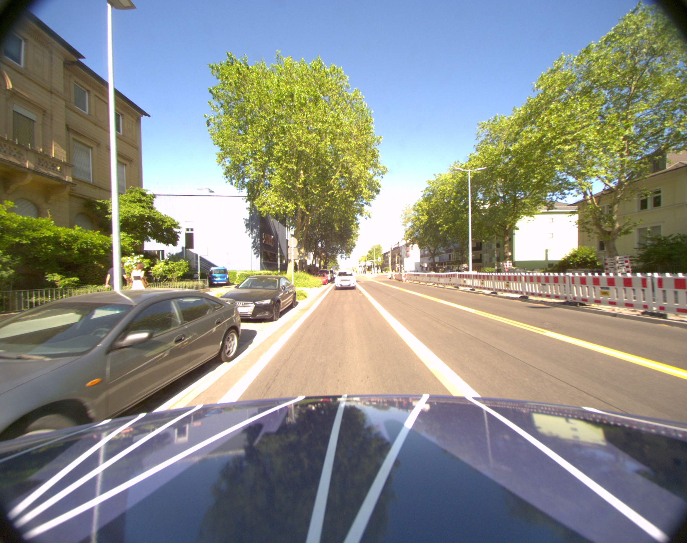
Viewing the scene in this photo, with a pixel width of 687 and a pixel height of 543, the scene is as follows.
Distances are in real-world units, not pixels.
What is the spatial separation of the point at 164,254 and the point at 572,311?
135ft

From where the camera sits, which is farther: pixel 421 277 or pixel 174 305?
pixel 421 277

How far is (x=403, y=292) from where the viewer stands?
1766 centimetres

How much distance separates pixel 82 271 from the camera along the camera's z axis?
9857 mm

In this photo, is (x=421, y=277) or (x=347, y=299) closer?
(x=347, y=299)

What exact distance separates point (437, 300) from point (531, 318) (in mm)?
5017

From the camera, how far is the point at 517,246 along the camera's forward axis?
43.0 metres

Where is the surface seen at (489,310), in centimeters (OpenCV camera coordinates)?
(555, 137, 923)

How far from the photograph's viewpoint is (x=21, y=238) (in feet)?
25.5

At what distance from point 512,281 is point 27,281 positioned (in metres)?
19.5

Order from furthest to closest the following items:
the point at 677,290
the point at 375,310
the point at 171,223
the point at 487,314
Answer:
the point at 171,223 > the point at 375,310 > the point at 487,314 > the point at 677,290

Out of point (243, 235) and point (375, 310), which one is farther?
point (243, 235)

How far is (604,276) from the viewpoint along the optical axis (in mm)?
21009

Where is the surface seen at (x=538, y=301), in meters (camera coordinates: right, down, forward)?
(8.17, 1.14, 10.16)

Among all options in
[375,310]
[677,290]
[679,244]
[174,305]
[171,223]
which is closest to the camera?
[174,305]

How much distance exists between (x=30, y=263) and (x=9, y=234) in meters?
1.53

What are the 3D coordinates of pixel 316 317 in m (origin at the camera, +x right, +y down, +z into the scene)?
(-1.08, 1.64, 9.19)

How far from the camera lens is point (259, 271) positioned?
98.5 feet

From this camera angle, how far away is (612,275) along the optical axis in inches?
752

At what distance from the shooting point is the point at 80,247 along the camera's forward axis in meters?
9.56

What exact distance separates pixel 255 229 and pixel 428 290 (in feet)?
86.9

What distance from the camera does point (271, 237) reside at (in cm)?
3893

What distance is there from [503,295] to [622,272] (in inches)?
579
